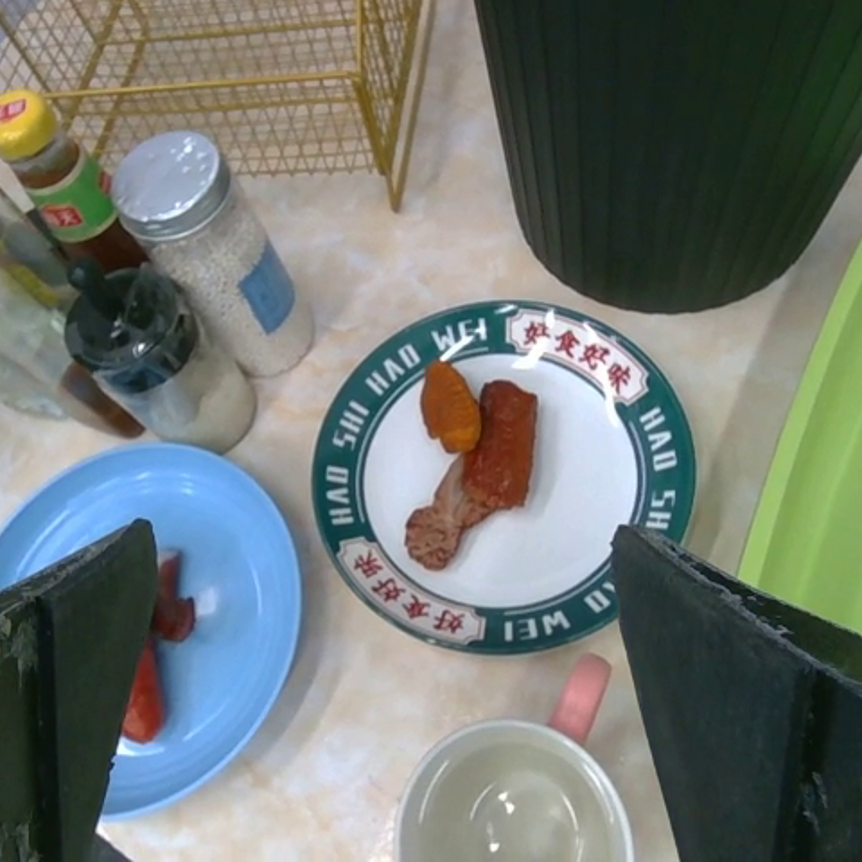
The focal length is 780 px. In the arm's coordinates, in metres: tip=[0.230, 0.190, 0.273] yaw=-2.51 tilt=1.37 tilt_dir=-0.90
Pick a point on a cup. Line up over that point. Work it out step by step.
Cup: pixel (510, 798)
Going straight down, the gripper lands at: (491, 730)
Gap right in the picture ≈ 0.009 m
Gap up in the picture ≈ -0.032 m
Picture right, in the arm's axes = (cos(yaw), sin(yaw)) = (cos(-2.51), sin(-2.51)) = (-0.807, -0.590)
Picture up, in the arm's axes = (-sin(yaw), cos(yaw)) = (0.590, -0.807)
Move = gap right × picture right + gap up × picture up = 0.009 × (-0.807, -0.590) + (-0.032) × (0.590, -0.807) = (-0.026, 0.021) m
New position = tip + move = (0.230, 0.190) + (-0.026, 0.021) = (0.204, 0.211) m
Length of the move = √((-0.026)² + 0.021²) = 0.033 m
Lined up before the move (within 0.02 m)? 0.033 ≥ 0.02, so no
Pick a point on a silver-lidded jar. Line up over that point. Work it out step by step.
Silver-lidded jar: pixel (176, 196)
Going straight down, the gripper lands at: (491, 730)
Gap right in the picture ≈ -0.122 m
Gap up in the picture ≈ 0.217 m
Picture right, in the arm's axes = (cos(yaw), sin(yaw)) = (cos(-2.51), sin(-2.51)) = (-0.807, -0.590)
Picture up, in the arm's axes = (-sin(yaw), cos(yaw)) = (0.590, -0.807)
Move = gap right × picture right + gap up × picture up = -0.122 × (-0.807, -0.590) + 0.217 × (0.590, -0.807) = (0.226, -0.103) m
New position = tip + move = (0.230, 0.190) + (0.226, -0.103) = (0.456, 0.087) m
Length of the move = √(0.226² + (-0.103)²) = 0.248 m
Lined up before the move (within 0.02 m)? 0.248 ≥ 0.02, so no
